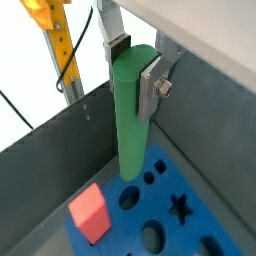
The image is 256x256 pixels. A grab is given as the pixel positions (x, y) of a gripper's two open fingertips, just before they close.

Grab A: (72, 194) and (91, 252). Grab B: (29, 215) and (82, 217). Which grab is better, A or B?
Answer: A

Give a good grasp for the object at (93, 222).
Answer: [[72, 231], [108, 195]]

